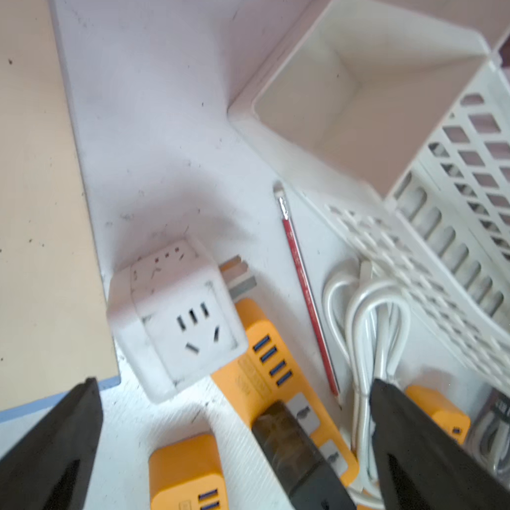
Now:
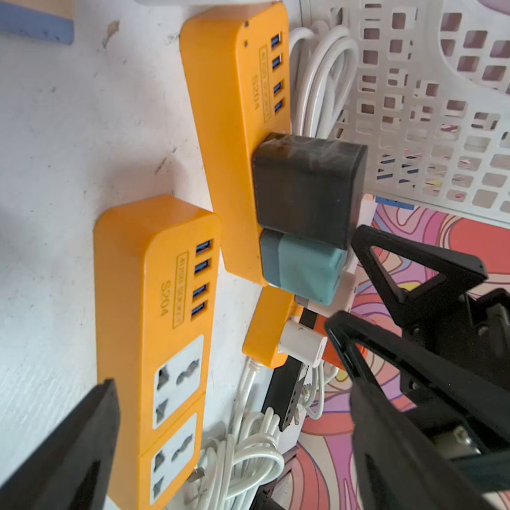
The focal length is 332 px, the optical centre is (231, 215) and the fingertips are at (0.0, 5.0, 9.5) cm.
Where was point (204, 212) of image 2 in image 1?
[201, 474]
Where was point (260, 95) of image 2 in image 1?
[250, 384]
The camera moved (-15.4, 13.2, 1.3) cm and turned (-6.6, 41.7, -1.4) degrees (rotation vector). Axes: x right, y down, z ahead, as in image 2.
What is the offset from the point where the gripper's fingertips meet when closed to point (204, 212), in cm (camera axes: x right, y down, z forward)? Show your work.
In image 1: (201, 474)
Lens distortion: small
Corrected for the turn = (201, 474) rotated by (6.6, -41.7, 1.4) degrees = (-111, 506)
Shift in x = -111 - 204 = -315 px
Pixels from centre = -111 - 231 = -342 px
Depth = (focal length * move right - pixels from centre * move ahead) / shift = (332 * (-15.4) - (-342) * 1.3) / (-315) = (-5112.8 - (-444.6)) / (-315) = -4668.2 / (-315) = 14.8 cm
Right of the camera = (x - centre x) * depth / focal length = (204 - 231) * 14.8 / 332 = -1.2 cm
Down from the camera = (y - centre y) * depth / focal length = (212 - 215) * 14.8 / 332 = -0.1 cm
Offset = (right, down, depth) - fingertips = (-1.2, -0.1, 14.8) - (0.0, 5.0, 9.5) = (-1.2, -5.1, 5.3) cm
Would closing now pinch that exact spot? no
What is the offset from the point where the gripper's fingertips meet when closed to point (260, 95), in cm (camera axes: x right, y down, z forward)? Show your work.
In image 1: (250, 384)
Lens distortion: small
Corrected for the turn = (250, 384) rotated by (6.6, -41.7, 1.4) degrees = (-30, 372)
Shift in x = -30 - 260 = -290 px
Pixels from centre = -30 - 231 = -261 px
Depth = (focal length * move right - pixels from centre * move ahead) / shift = (332 * (-15.4) - (-261) * 1.3) / (-290) = (-5112.8 - (-339.3)) / (-290) = -4773.5 / (-290) = 16.5 cm
Right of the camera: about 1.5 cm
Down from the camera: about -5.6 cm
Offset = (right, down, depth) - fingertips = (1.5, -5.6, 16.5) - (0.0, 5.0, 9.5) = (1.5, -10.6, 7.0) cm
Would closing now pinch that exact spot? no
